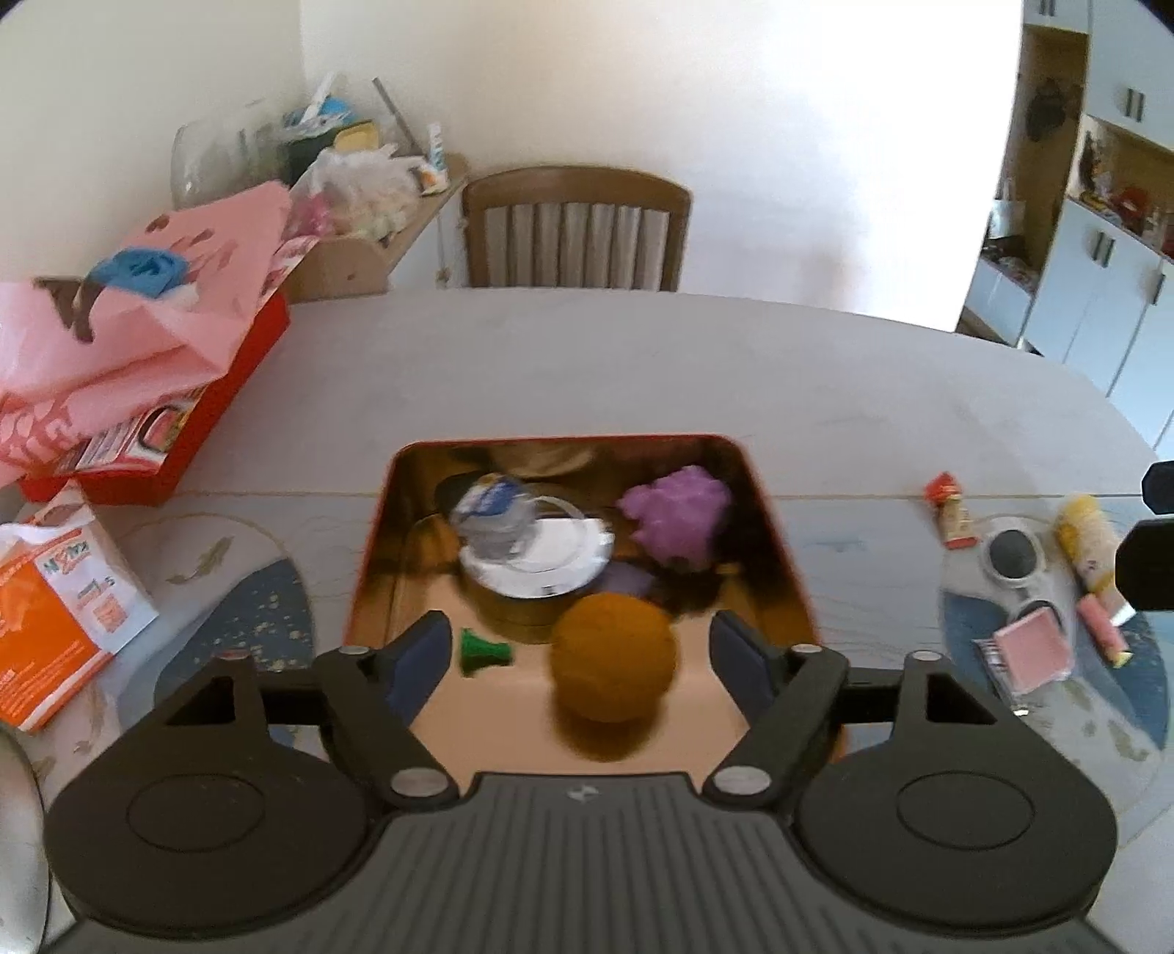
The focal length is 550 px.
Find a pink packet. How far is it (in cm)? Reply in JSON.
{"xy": [1033, 654], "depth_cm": 22.9}
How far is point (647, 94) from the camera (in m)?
0.89
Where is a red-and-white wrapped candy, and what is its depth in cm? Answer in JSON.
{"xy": [952, 512], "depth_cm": 31.6}
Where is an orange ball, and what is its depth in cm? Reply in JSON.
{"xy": [615, 661], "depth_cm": 19.8}
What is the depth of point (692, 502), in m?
0.27
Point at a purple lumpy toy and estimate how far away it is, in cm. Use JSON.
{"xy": [676, 516], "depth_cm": 26.2}
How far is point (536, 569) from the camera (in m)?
0.26
